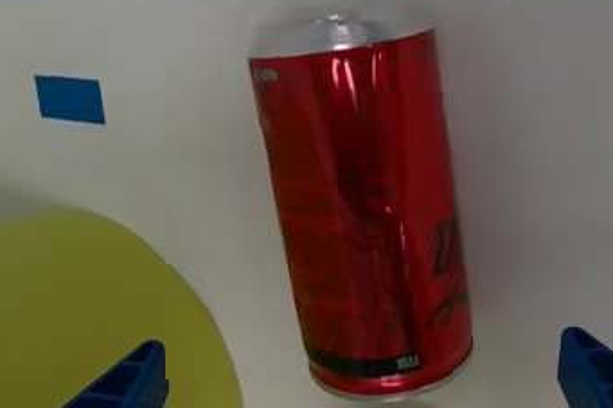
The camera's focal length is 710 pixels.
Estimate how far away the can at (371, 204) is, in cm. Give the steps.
Real span ≈ 4.9 cm
Edge pixels: (280, 220), (453, 191)
Span in the image = √((453 − 280)² + (220 − 191)²) = 175 px
Depth = focal length × real span ÷ span in the image = 710 × 4.9 ÷ 175 = 19.9 cm
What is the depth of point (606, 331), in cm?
21.6
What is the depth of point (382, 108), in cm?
17.8
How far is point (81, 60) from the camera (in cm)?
28.4
